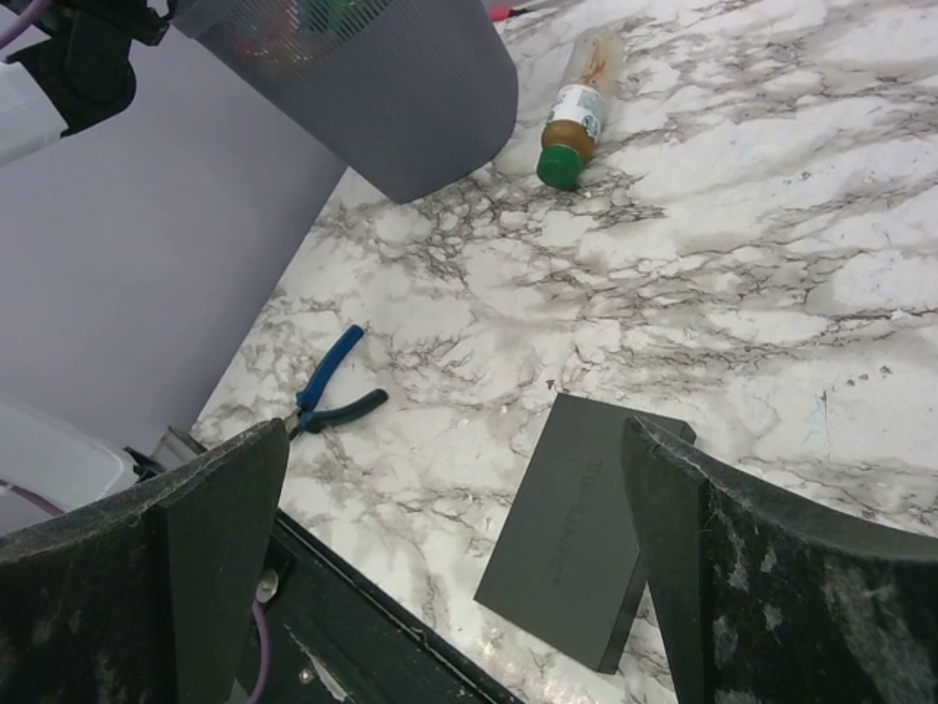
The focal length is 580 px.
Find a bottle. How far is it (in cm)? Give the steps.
Location: (578, 113)
Edges: (556, 99), (604, 116)
Apparent span = √((604 − 556)² + (116 − 99)²) = 51 px
Physical span ≈ 4.9 cm
Distance = focal length × physical span / apparent span = 580 × 4.9 / 51 = 55.7 cm
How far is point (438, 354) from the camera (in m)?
0.561
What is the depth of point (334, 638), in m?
0.475
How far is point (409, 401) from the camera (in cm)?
55.4
